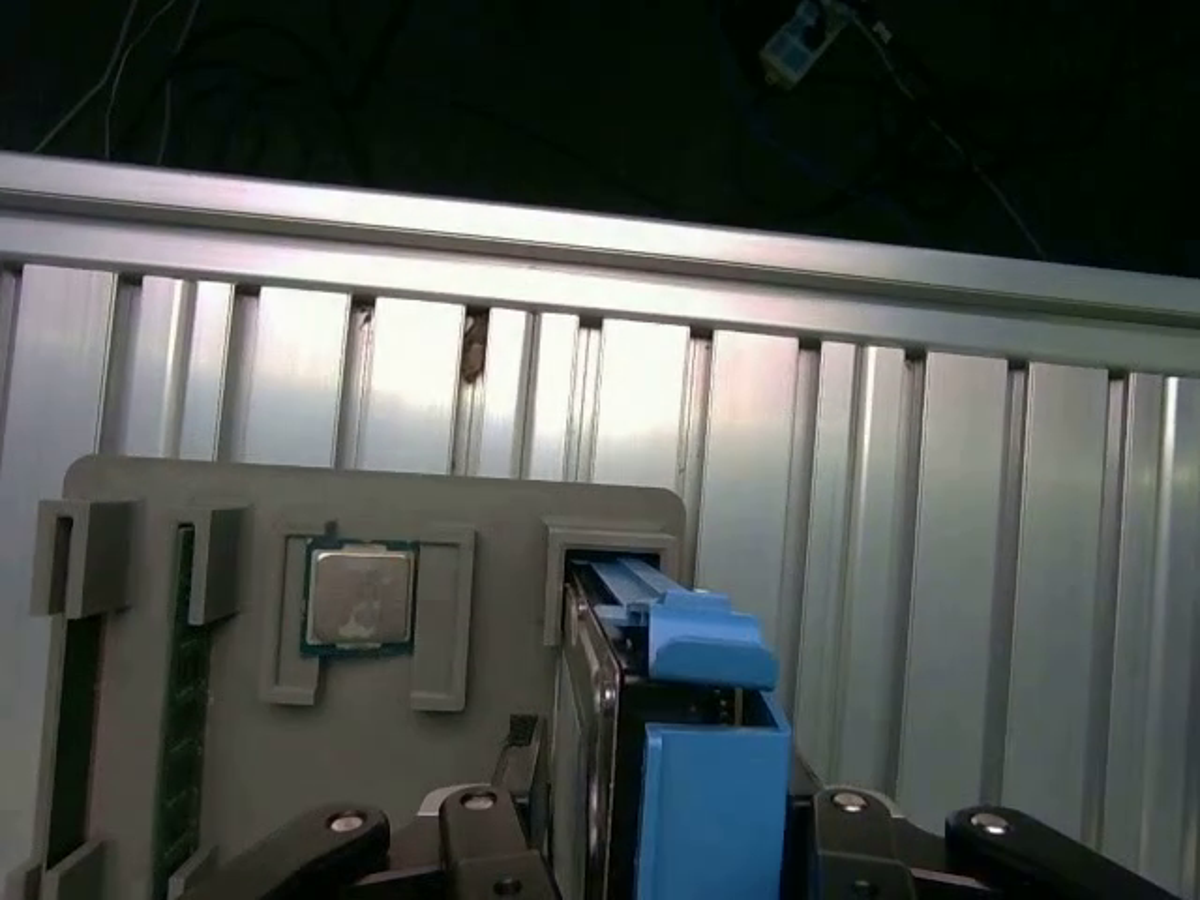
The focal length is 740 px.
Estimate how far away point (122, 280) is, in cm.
25.6
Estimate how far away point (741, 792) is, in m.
0.103
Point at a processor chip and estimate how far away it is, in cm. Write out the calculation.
Pixel: (360, 582)
Edge pixels: (355, 653), (363, 544)
Size in pixels = sqrt((363 - 355)^2 + (653 - 544)^2) = 109 px
Actual size ≈ 3.5 cm
Distance = focal length * actual size / size in pixels = 740 * 3.5 / 109 = 23.8 cm
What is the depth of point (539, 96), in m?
1.100
